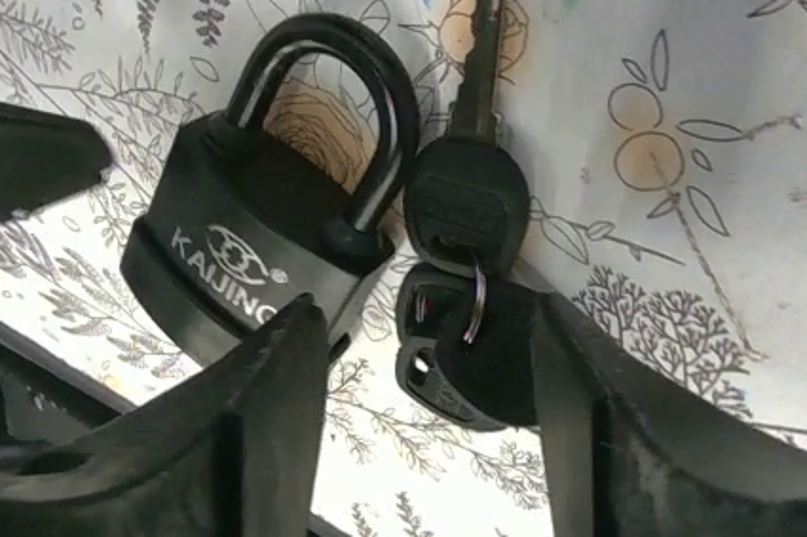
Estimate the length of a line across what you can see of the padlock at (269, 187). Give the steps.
Real size ≈ 5.2 cm
Edge pixels: (174, 143), (394, 246)
Size in the image = sqrt((394 - 174)^2 + (246 - 143)^2) = 243 px
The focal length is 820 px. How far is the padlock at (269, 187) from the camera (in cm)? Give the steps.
Distance = focal length * real size / size in the image = 820 * 5.2 / 243 = 17.5 cm
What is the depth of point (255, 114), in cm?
17.6
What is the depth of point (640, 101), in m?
0.143
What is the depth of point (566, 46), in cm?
14.6
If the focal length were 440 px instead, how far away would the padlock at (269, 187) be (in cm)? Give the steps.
Distance = focal length * real size / size in the image = 440 * 5.2 / 243 = 9.4 cm
